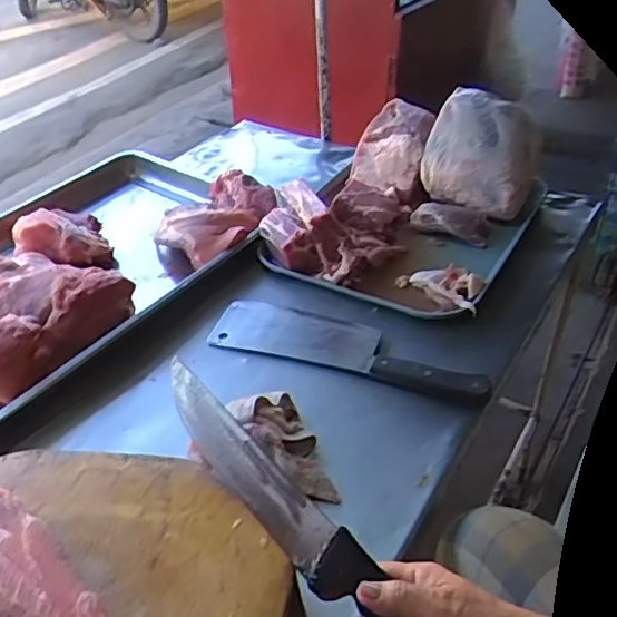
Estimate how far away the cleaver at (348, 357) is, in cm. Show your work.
Endpoints: (219, 319), (491, 382)
True span ≈ 35.1 cm
Apparent span = √((491 - 219)² + (382 - 319)²) = 279 px
Focal length ≈ 630 px
Distance from the camera = focal length × true span / apparent span = 630 × 35.1 / 279 = 79.3 cm
